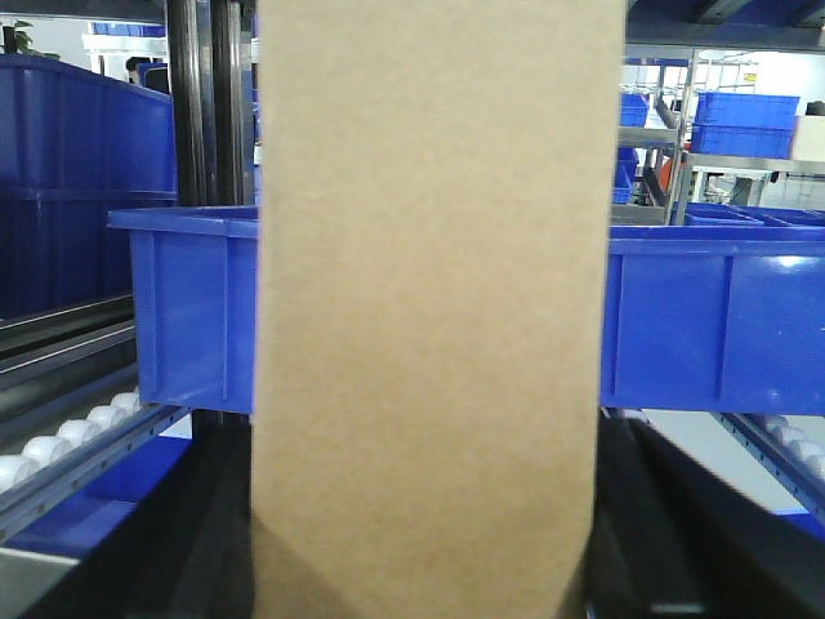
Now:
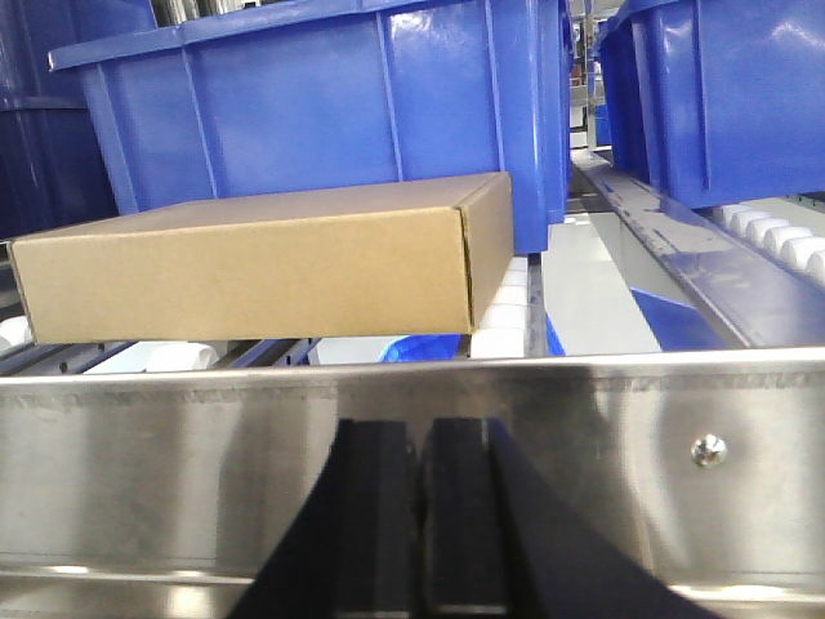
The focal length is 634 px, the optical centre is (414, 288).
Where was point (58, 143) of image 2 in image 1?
[67, 231]
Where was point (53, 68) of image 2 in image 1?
[107, 221]
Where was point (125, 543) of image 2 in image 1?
out of view
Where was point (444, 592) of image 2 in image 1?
on the gripper
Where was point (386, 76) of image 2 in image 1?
hidden
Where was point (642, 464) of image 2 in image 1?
out of view
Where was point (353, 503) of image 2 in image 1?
on the gripper
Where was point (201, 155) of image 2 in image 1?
[219, 315]
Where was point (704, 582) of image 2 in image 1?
out of view
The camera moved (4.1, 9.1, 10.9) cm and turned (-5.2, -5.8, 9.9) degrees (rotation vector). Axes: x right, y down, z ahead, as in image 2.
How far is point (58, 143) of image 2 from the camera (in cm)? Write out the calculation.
In image 1: (67, 231)
Lens distortion: small
Without the rotation = (67, 231) rotated by (5.2, 5.8, -9.9) degrees = (135, 230)
Shift in y = 230 - 143 = 87 px
Pixels from centre = 230 - 288 = -58 px
Depth = (focal length * move down - pixels from centre * move ahead) / shift = (634 * 9.1 - (-58) * 10.9) / 87 = (5769.4 - (-632.2)) / 87 = 6401.6 / 87 = 73.6 cm
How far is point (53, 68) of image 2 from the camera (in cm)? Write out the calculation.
In image 1: (107, 221)
Lens distortion: small
Without the rotation = (107, 221) rotated by (5.2, 5.8, -9.9) degrees = (169, 213)
Shift in y = 213 - 68 = 145 px
Pixels from centre = 213 - 288 = -75 px
Depth = (focal length * move down - pixels from centre * move ahead) / shift = (634 * 9.1 - (-75) * 10.9) / 145 = (5769.4 - (-817.5)) / 145 = 6586.9 / 145 = 45.4 cm
